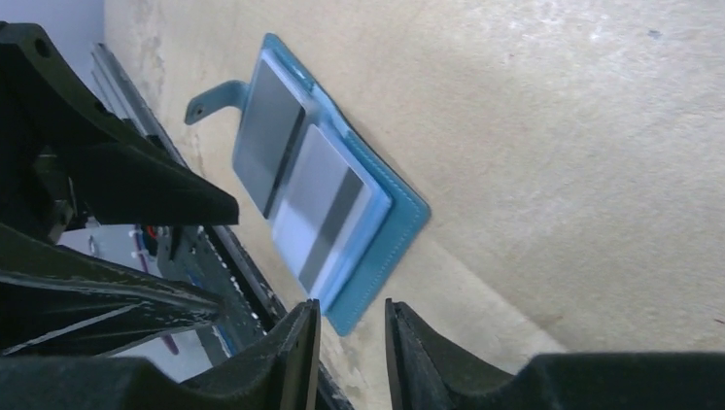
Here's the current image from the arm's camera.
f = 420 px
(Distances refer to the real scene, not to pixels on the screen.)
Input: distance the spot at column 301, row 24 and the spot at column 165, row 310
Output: 6.5 in.
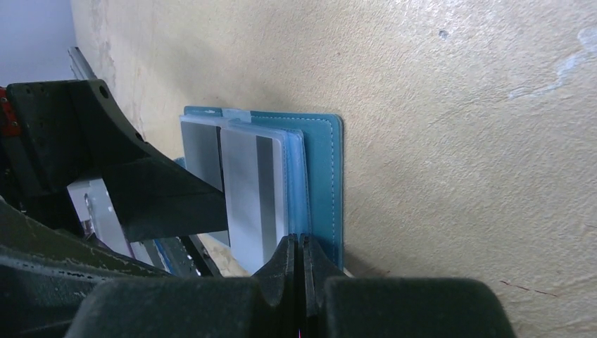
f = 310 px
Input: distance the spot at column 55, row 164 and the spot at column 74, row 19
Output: 21.3 in.
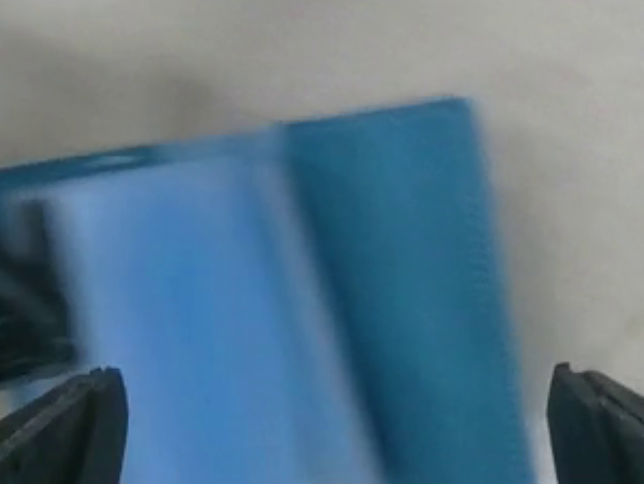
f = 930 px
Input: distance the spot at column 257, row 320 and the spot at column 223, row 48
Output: 3.0 in.
